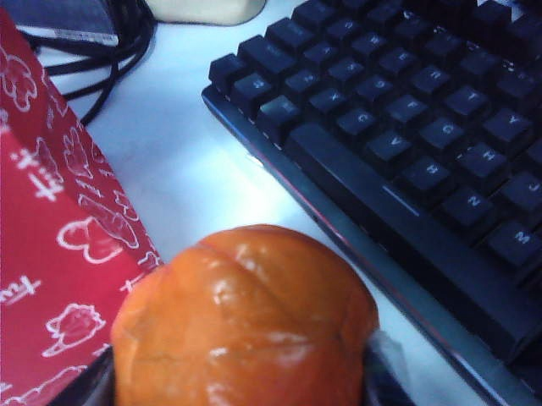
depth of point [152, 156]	8.6 inches
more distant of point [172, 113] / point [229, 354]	point [172, 113]
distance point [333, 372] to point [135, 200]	6.0 inches
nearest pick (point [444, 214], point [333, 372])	point [333, 372]
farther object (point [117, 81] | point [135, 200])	point [117, 81]
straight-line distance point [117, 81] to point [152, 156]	3.0 inches
